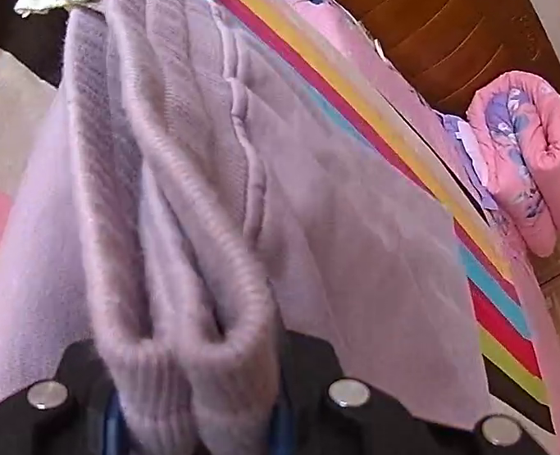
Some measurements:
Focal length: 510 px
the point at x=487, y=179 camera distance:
5.4 ft.
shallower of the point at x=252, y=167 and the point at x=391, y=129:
The point at x=252, y=167.
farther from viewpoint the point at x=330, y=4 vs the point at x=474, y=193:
The point at x=474, y=193.
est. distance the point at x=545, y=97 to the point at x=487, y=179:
1.3 ft.
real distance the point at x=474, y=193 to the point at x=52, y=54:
5.1 ft.
